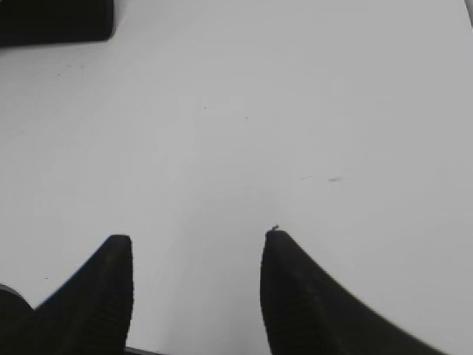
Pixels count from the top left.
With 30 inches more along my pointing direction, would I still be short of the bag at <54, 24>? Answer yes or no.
No
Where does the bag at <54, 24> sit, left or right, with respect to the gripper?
For the bag at <54, 24>, it's left.
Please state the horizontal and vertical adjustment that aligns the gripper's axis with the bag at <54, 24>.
It's 4.8 inches left and 1.6 inches up in the gripper's frame.
